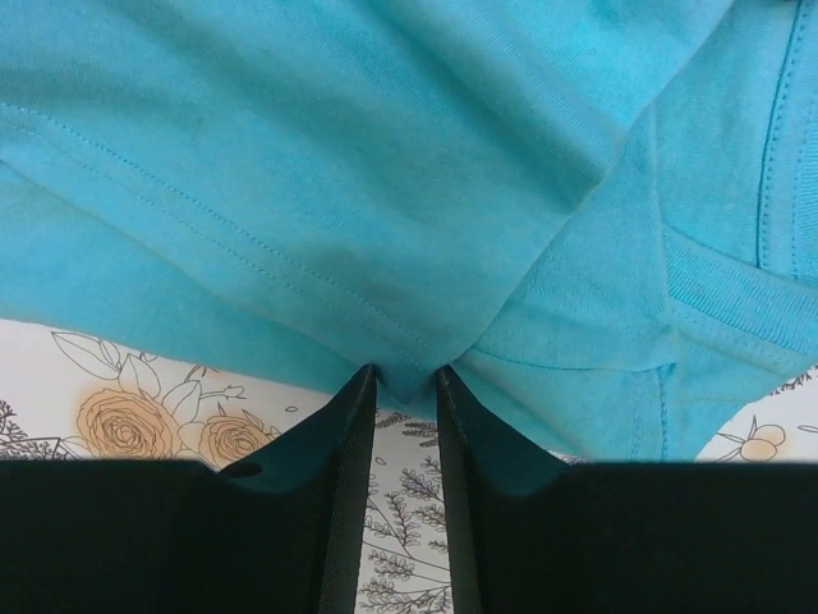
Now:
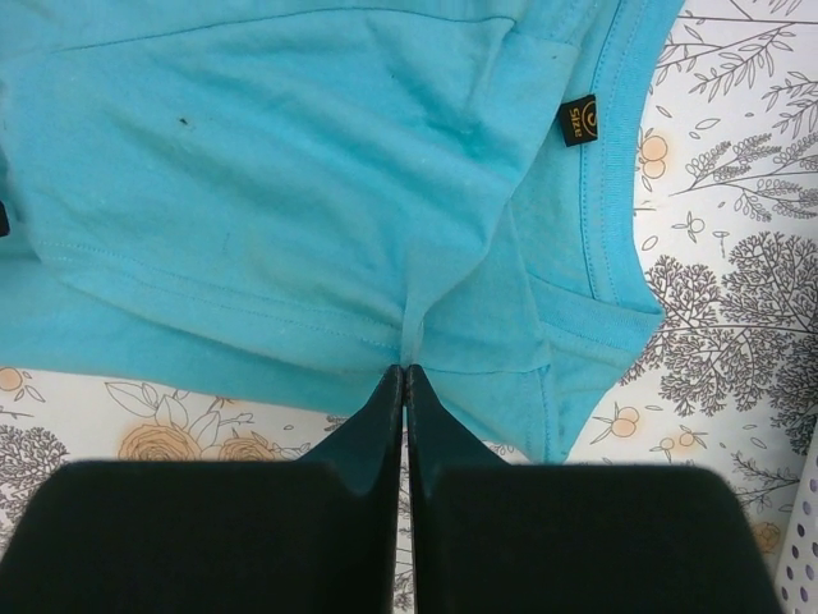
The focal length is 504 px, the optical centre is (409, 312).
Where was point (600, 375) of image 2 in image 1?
[748, 382]
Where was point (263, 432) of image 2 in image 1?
[258, 412]
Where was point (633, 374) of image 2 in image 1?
[791, 381]
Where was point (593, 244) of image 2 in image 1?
[778, 182]
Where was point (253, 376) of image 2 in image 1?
[243, 341]
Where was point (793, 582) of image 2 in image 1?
out of view
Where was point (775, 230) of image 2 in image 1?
out of view
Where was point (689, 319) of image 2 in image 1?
out of view
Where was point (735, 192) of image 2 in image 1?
out of view
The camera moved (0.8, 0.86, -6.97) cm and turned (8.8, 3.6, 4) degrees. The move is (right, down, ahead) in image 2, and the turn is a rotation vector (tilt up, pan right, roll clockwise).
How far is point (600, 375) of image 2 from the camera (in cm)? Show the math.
Match in image 1: (748, 382)
Lens distortion: small
With the camera's turn undone = (748, 382) rotated by (-8.8, -3.6, -4) degrees = (719, 436)
Disparity in x = 719 - 600 = 119 px
Pixels from centre = 719 - 409 = 310 px
Depth = (focal length * move right - pixels from centre * move ahead) / disparity = (504 * 0.8 - 310 * (-6.97)) / 119 = (403.2 - (-2160.7)) / 119 = 2563.9 / 119 = 21.5 cm
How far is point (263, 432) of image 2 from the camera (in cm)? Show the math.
Match in image 1: (258, 412)
Lens distortion: small
With the camera's turn undone = (258, 412) rotated by (-8.8, -3.6, -4) degrees = (226, 511)
Disparity in y = 511 - 432 = 79 px
Pixels from centre = 511 - 312 = 199 px
Depth = (focal length * move down - pixels from centre * move ahead) / disparity = (504 * 0.86 - 199 * (-6.97)) / 79 = (433.44 - (-1387.03)) / 79 = 1820.47 / 79 = 23.0 cm
